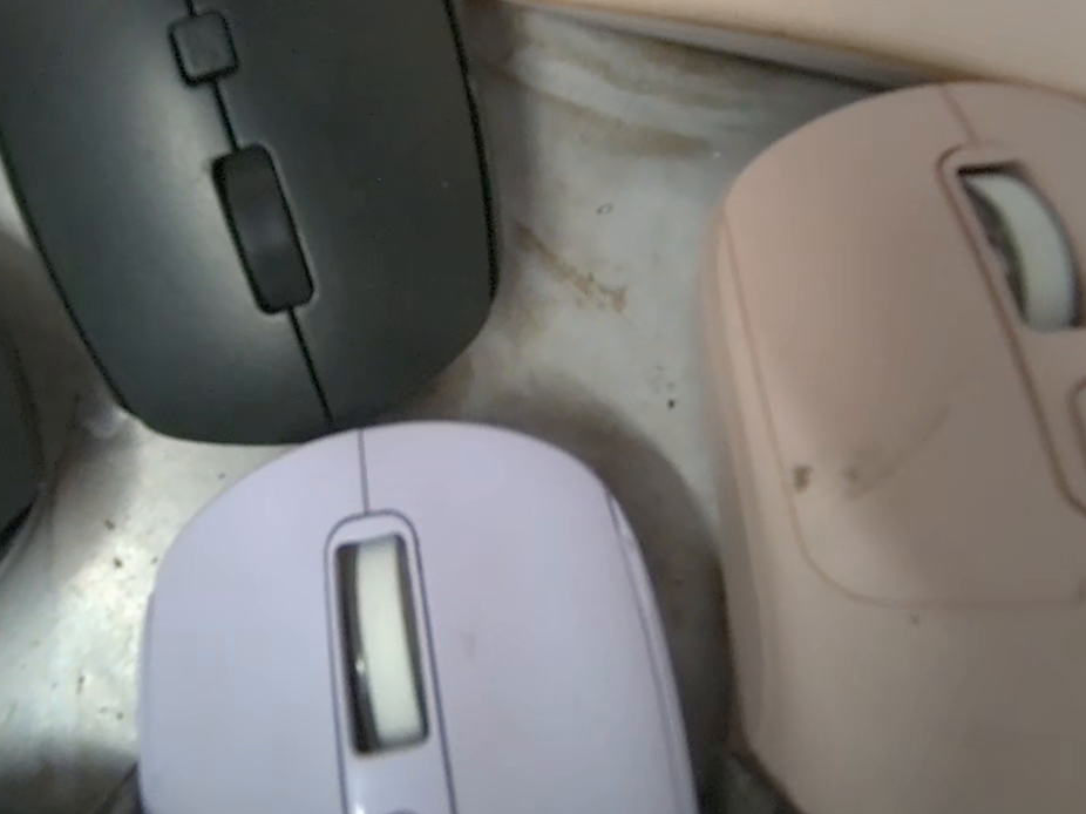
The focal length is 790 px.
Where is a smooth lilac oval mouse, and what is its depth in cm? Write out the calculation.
Position in the image: (416, 788)
Edges: (140, 786), (681, 729)
Size in the image = √((681 − 140)² + (786 − 729)²) = 544 px
Real size ≈ 5.5 cm
Distance = focal length × real size / size in the image = 790 × 5.5 / 544 = 8.0 cm
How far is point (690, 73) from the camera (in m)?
0.113
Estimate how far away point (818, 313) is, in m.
0.080
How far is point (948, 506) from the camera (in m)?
0.072
